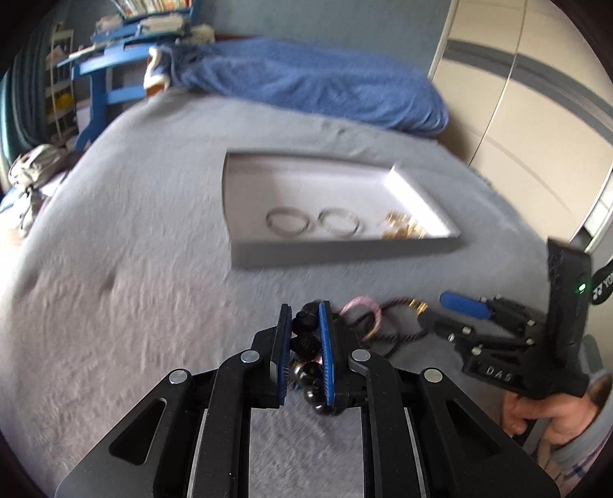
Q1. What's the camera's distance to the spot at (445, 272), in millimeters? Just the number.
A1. 269

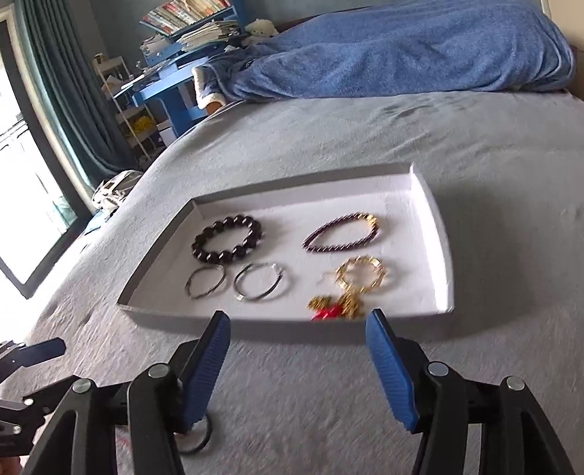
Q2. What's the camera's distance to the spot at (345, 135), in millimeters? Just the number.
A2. 486

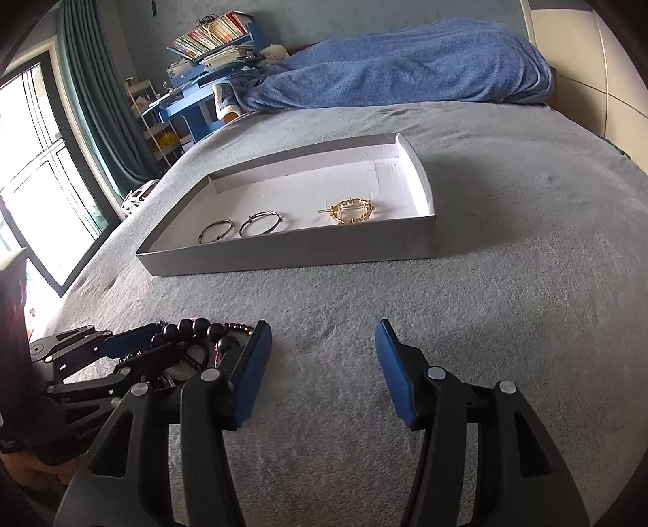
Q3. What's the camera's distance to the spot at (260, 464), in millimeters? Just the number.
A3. 95

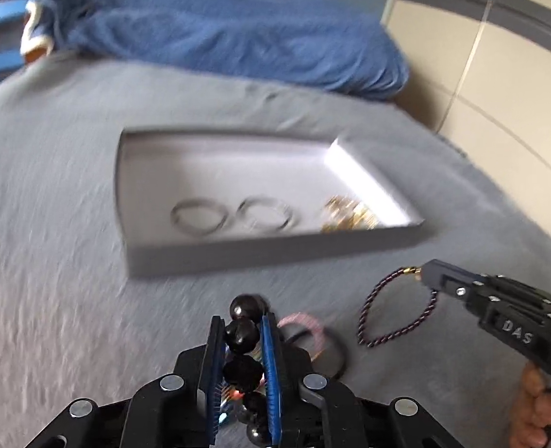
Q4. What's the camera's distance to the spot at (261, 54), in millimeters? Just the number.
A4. 885

